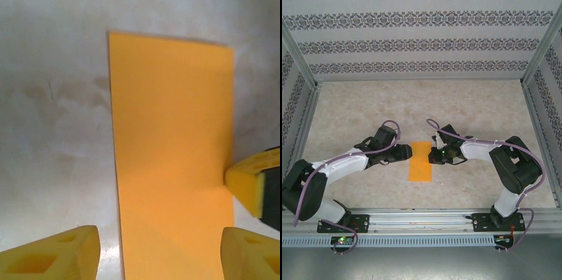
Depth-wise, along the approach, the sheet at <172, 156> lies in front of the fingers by 8.3 cm.
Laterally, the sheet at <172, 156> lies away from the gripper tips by 0.8 cm to the right.
